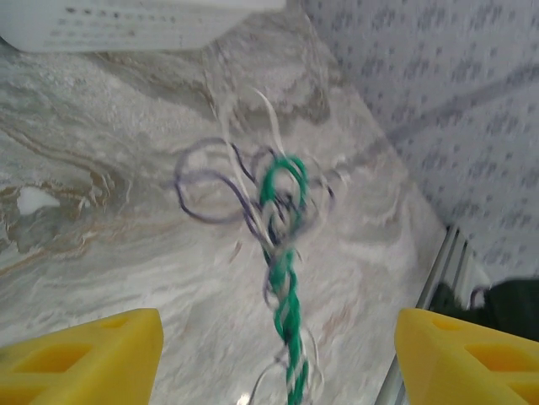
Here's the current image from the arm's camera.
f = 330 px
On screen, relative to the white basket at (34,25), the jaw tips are lower.
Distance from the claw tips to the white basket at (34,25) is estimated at 240 millimetres.
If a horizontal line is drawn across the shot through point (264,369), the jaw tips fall above it.
